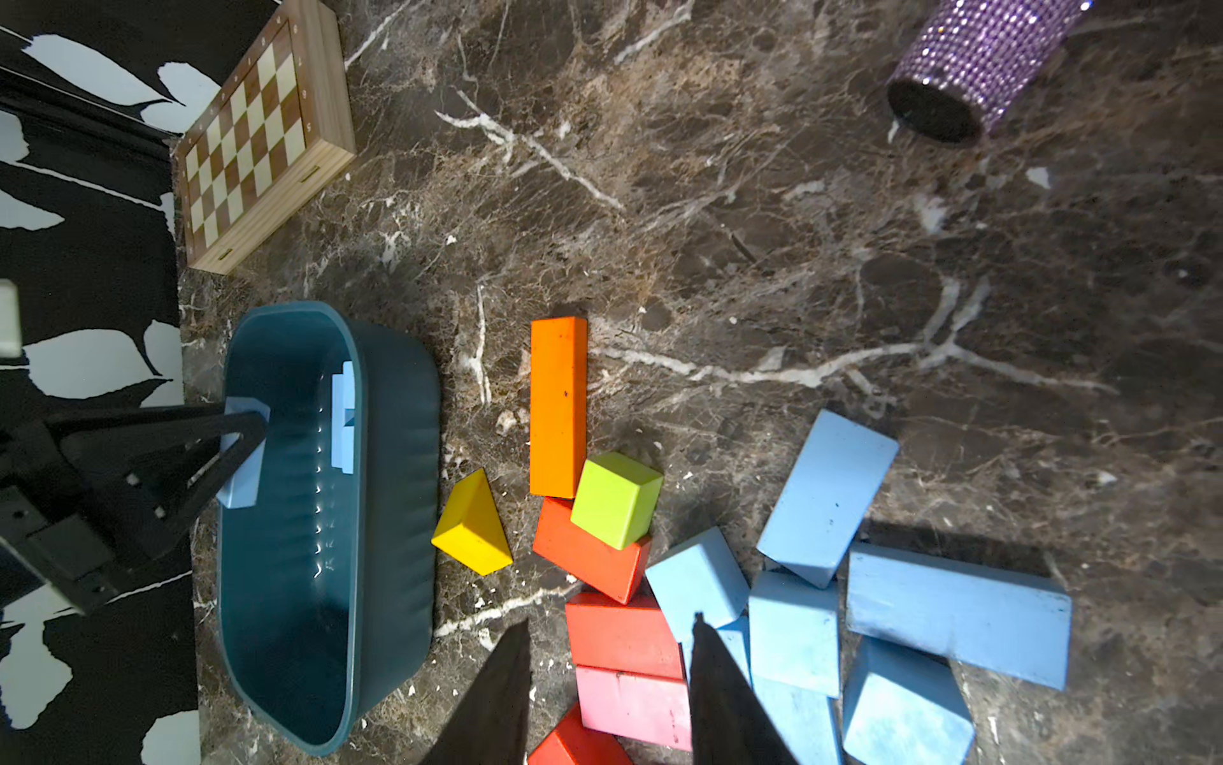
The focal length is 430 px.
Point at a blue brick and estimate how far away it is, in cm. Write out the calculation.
Position in the image: (796, 641)
Edges: (751, 635), (837, 633)
Size in pixels = sqrt((837 - 751)^2 + (635 - 633)^2) = 86 px
Physical size: about 3.0 cm
Distance from the camera = focal length * physical size / size in pixels = 430 * 3.0 / 86 = 15.0 cm
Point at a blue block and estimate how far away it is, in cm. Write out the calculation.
Position in the image: (847, 455)
Edges: (791, 570), (860, 426)
Size in pixels = sqrt((860 - 791)^2 + (570 - 426)^2) = 160 px
Physical size: about 6.0 cm
Distance from the camera = focal length * physical size / size in pixels = 430 * 6.0 / 160 = 16.1 cm
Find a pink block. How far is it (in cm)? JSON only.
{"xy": [630, 705], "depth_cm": 20.5}
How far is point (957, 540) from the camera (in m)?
0.159
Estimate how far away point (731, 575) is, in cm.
18.4
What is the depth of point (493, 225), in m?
0.269
